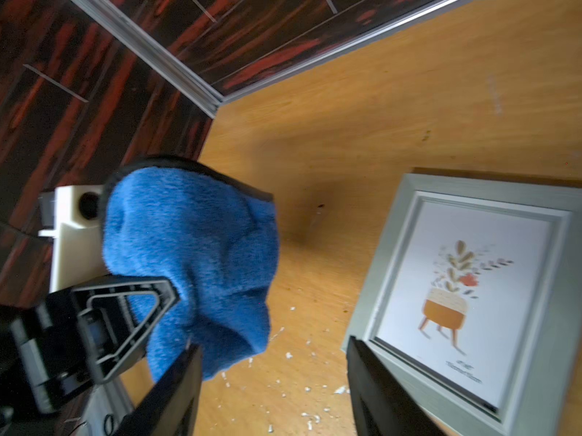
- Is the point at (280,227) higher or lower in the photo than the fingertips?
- Higher
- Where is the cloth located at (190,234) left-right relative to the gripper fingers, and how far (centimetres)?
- 4.5 cm to the left
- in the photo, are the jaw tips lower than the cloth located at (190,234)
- Yes
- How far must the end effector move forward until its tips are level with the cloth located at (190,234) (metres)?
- Around 0.066 m
